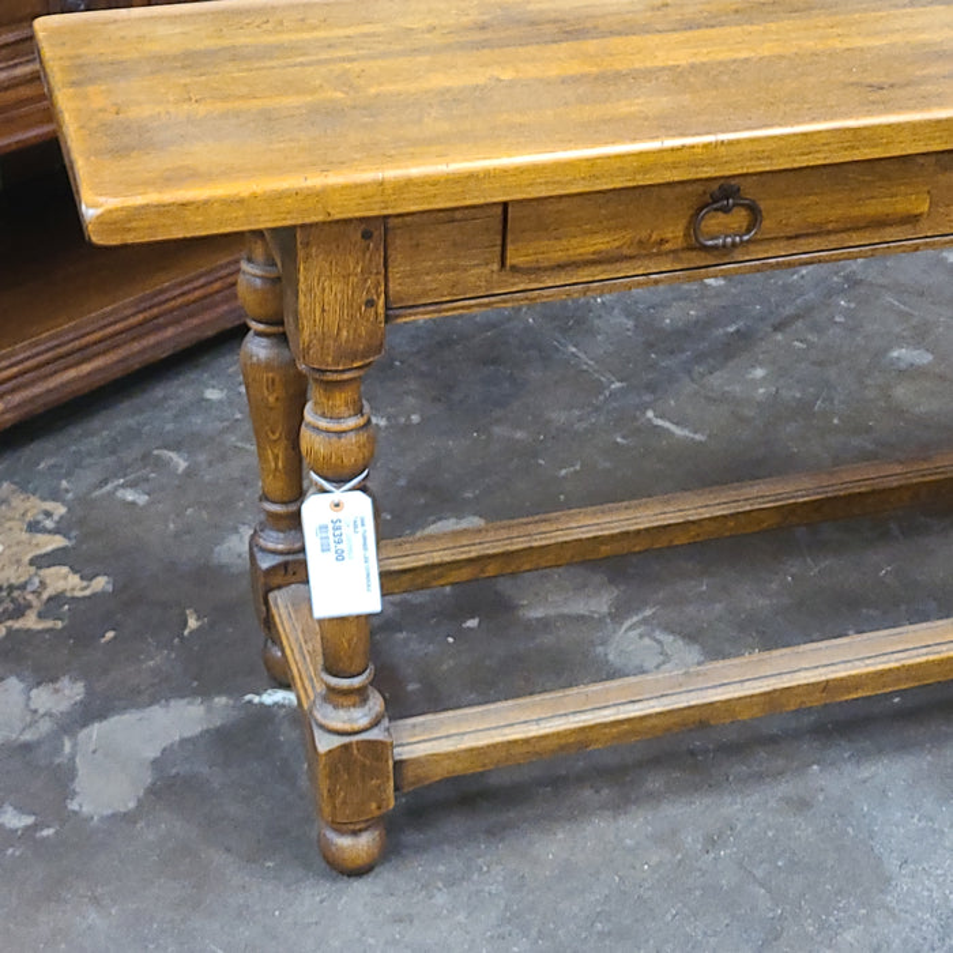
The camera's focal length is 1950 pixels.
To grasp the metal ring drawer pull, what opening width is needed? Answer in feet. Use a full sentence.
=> The real-world width of the metal ring drawer pull is close to 0.2ft.
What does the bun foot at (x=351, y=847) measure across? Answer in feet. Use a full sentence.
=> The width across the bun foot at (x=351, y=847) works out to 0.2ft.
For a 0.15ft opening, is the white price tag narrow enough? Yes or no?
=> No
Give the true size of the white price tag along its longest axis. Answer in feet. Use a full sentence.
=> The real-world length of the white price tag comes to approximately 0.4ft.
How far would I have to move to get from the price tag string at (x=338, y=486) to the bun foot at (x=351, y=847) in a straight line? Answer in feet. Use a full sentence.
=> The segment joining the price tag string at (x=338, y=486) and the bun foot at (x=351, y=847) has a length of 1.5ft.
